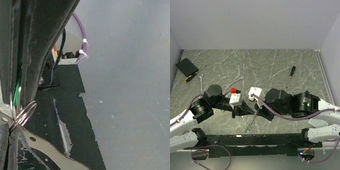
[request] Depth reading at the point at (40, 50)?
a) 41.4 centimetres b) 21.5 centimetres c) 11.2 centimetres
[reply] c
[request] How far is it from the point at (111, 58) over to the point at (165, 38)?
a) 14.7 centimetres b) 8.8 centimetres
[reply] a
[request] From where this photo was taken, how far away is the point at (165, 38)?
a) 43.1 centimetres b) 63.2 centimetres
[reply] b
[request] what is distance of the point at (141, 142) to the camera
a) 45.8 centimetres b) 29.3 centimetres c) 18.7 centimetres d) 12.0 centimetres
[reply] a
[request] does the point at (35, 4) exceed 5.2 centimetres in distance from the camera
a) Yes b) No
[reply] a
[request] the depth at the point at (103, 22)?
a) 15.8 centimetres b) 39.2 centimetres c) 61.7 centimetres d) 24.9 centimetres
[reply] c
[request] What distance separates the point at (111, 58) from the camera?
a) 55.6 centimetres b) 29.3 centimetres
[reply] a
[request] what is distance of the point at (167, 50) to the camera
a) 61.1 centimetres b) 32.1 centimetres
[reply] a
